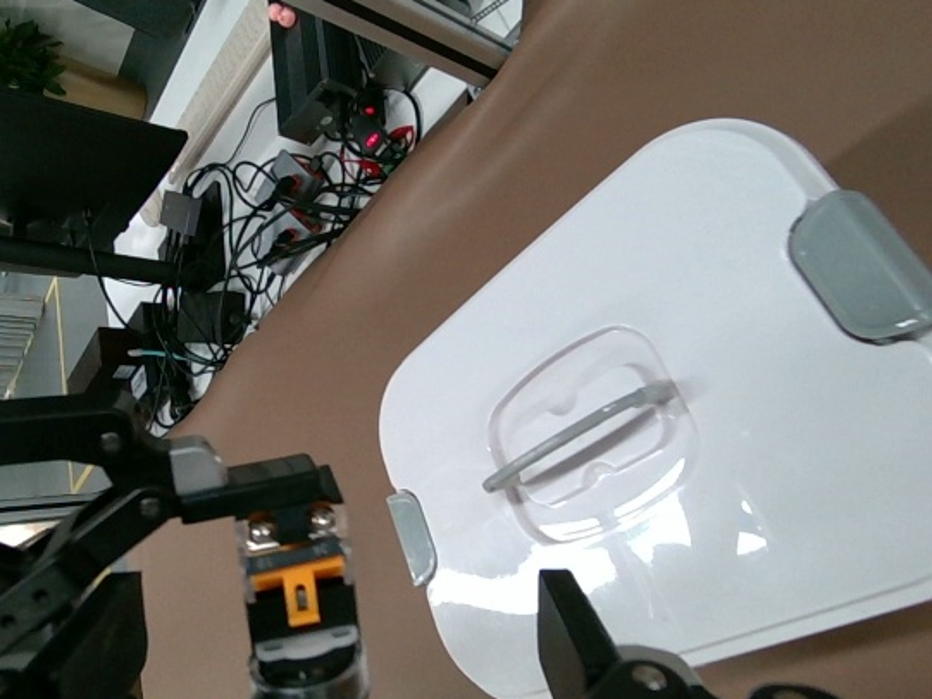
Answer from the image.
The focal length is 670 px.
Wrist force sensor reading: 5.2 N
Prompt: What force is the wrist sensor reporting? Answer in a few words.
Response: 5.2 N

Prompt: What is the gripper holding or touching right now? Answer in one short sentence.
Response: The gripper doesn't appear to be holding anything.

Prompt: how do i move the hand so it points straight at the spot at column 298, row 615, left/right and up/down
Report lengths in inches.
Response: left: 0.5 inches, then down: 0.9 inches

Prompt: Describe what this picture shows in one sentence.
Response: A white plastic lid or lidded box with grey clips and a grey handle sits on a brown surface, with black gripper parts in the foreground and a tangle of black cables and electronics behind.

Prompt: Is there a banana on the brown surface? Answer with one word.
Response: No

